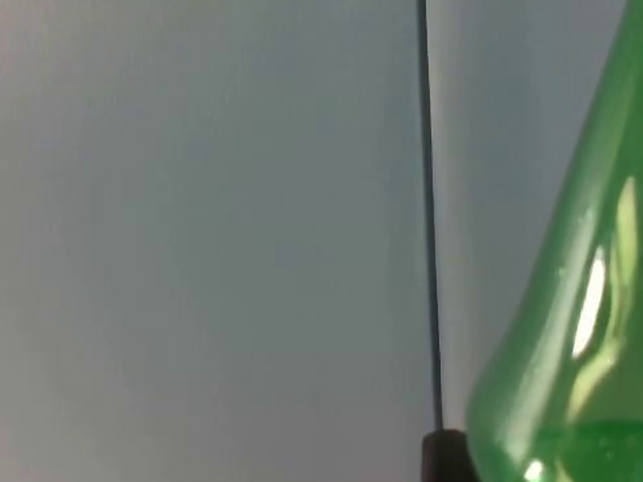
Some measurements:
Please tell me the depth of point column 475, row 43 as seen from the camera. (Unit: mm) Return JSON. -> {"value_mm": 247}
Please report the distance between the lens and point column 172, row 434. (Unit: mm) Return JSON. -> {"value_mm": 340}
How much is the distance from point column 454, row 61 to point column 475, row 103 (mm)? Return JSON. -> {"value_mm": 14}
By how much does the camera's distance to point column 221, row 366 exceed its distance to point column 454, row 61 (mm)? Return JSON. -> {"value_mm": 70}
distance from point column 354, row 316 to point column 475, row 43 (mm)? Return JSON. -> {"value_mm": 101}
